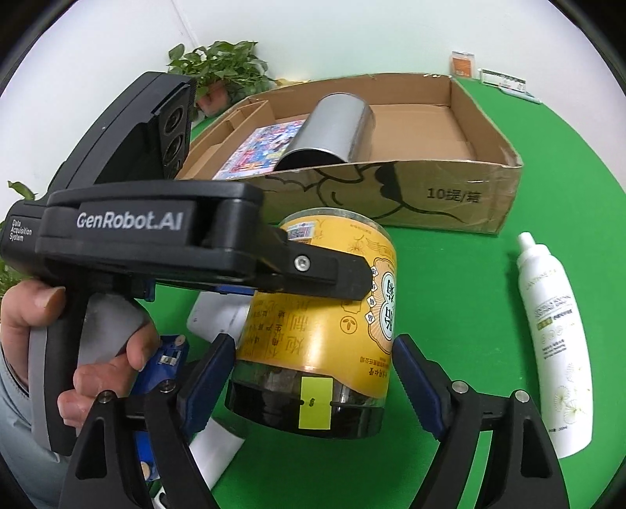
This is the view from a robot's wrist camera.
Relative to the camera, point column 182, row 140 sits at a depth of 11.0 cm.
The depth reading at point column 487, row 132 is 19.4 cm.
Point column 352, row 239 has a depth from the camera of 12.7 cm.
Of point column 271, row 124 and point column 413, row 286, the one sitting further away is point column 271, row 124.
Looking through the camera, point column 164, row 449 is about 4.5 cm away.
